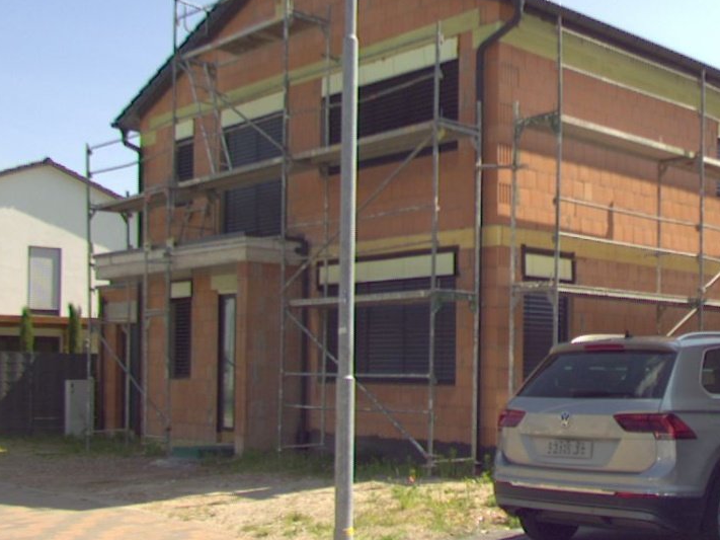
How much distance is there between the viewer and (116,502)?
11.4m

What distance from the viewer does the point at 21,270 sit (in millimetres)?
32675

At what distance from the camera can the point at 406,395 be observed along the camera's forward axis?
45.2 ft

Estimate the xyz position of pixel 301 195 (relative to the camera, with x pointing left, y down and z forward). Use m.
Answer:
(0.84, -1.11, 15.97)

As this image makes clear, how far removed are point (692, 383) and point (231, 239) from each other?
9.88 metres

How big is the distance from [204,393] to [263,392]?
9.47 feet

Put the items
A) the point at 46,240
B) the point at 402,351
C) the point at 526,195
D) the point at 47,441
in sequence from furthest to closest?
the point at 46,240
the point at 47,441
the point at 402,351
the point at 526,195

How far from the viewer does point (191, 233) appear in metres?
18.4

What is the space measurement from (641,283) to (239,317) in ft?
22.2

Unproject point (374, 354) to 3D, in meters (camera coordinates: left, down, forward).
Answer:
(-0.23, 1.16, 14.38)

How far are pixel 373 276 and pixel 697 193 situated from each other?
5382 mm

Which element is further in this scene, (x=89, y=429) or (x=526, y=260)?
(x=89, y=429)

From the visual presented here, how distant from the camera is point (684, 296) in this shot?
1509 centimetres

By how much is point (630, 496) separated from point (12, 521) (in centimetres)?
630

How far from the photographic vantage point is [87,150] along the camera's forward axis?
63.7 feet

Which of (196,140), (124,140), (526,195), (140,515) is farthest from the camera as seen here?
(124,140)

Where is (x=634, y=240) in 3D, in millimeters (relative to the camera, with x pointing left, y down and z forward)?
(-3994, -437, 14386)

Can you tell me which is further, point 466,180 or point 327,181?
point 327,181

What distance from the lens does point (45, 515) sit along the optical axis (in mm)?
10566

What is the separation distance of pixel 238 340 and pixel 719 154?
325 inches

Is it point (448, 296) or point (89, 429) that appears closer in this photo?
point (448, 296)

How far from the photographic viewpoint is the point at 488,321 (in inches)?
496

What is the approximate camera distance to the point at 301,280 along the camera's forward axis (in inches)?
623
